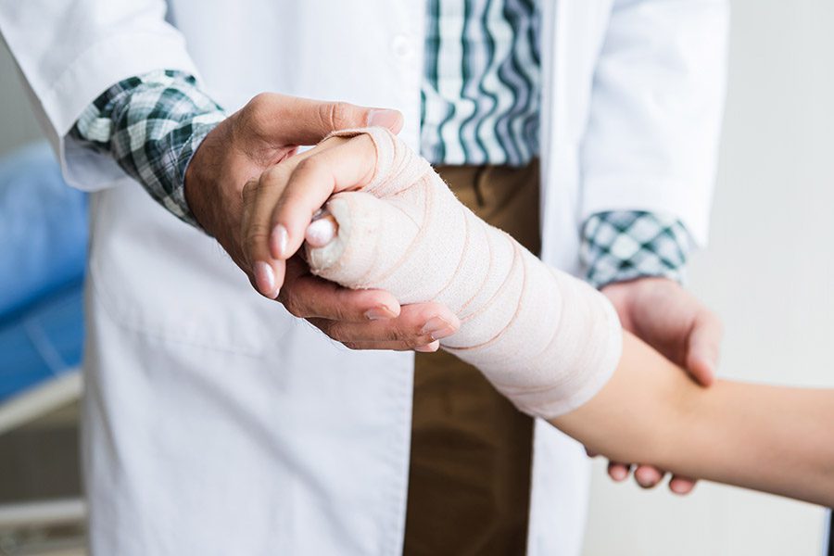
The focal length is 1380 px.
The Euclidean distance from the surface at (293, 401) to the bandage wrap @ (471, 281) measures 0.23 m.
The segment joining the surface at (168, 345) and the surface at (528, 327) has a length of 0.25 m.
In camera coordinates, the bandage wrap has a depth of 0.73 m.
